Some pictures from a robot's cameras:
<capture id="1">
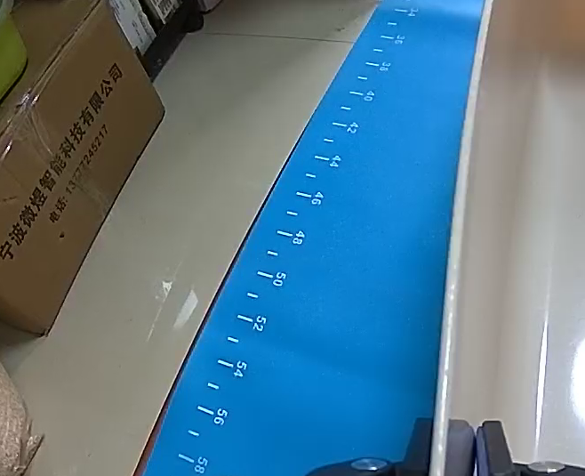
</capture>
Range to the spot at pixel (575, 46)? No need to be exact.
Approximately 272 mm

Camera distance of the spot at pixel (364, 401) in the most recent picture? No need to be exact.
Approximately 230 mm

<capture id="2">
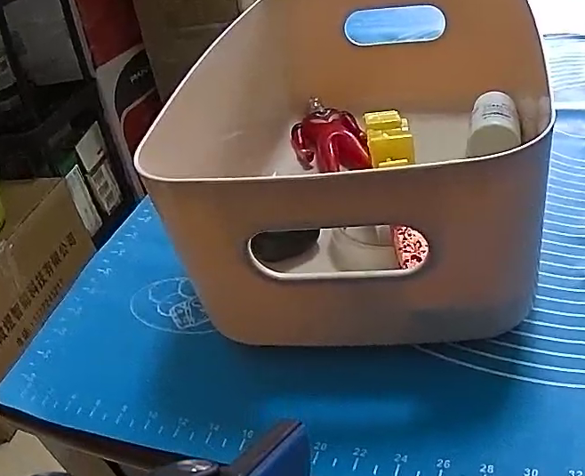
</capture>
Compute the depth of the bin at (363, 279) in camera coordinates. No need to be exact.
Approximately 304 mm

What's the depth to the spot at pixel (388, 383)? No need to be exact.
Approximately 325 mm

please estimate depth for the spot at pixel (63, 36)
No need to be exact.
Approximately 1179 mm

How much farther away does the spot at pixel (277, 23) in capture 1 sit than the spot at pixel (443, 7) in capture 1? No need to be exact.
Approximately 715 mm

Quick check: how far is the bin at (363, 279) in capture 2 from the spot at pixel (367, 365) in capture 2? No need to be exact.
Approximately 57 mm

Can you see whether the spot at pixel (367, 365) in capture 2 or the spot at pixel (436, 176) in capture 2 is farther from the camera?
The spot at pixel (367, 365) in capture 2

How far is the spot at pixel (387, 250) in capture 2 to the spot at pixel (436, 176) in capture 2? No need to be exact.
Approximately 137 mm

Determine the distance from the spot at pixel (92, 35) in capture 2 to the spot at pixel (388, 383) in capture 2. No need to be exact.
Approximately 1073 mm

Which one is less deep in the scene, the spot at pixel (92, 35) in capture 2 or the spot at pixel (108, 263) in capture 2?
The spot at pixel (108, 263) in capture 2

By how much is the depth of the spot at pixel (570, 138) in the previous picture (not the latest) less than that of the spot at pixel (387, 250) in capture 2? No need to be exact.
132 mm

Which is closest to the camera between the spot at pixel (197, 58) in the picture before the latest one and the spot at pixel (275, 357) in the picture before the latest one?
The spot at pixel (275, 357) in the picture before the latest one

